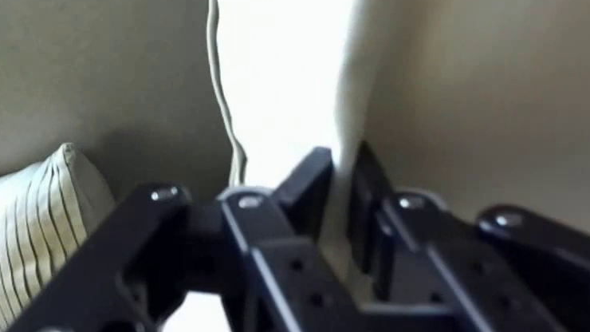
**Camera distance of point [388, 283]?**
138 millimeters

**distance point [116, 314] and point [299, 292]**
29 millimeters

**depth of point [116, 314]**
90 millimeters

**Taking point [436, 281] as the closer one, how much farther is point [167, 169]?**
463 millimeters

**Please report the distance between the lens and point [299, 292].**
94 millimeters

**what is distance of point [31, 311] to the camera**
89 millimeters

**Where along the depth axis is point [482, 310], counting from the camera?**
94 millimeters

